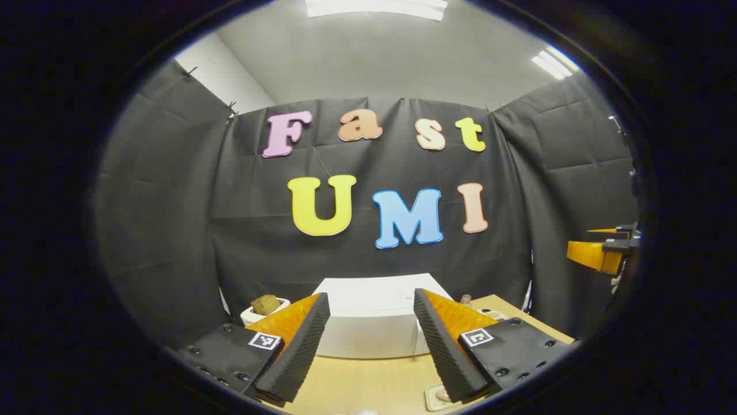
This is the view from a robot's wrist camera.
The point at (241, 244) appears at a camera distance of 0.78 metres.
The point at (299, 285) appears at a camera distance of 0.80 metres.
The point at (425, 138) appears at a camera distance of 1.00 metres.
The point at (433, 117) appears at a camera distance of 1.03 metres.
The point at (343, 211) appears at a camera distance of 0.89 metres.
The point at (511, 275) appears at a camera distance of 0.84 metres.
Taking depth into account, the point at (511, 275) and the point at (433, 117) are 1.28 metres apart.
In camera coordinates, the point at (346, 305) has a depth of 0.47 metres.
